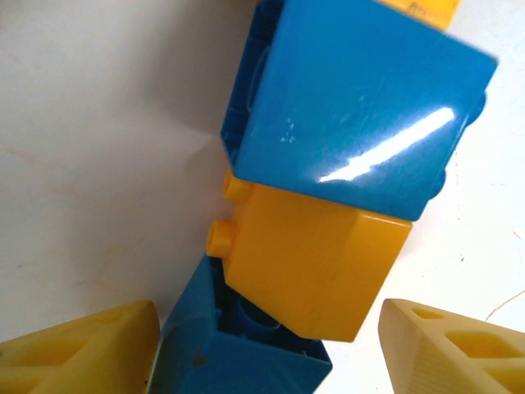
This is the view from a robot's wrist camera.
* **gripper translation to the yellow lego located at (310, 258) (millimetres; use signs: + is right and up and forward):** [+8, +32, -15]
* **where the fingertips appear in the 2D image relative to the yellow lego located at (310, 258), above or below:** below
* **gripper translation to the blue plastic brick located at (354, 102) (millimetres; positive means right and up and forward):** [+13, +63, -16]
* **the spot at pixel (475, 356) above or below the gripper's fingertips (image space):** below
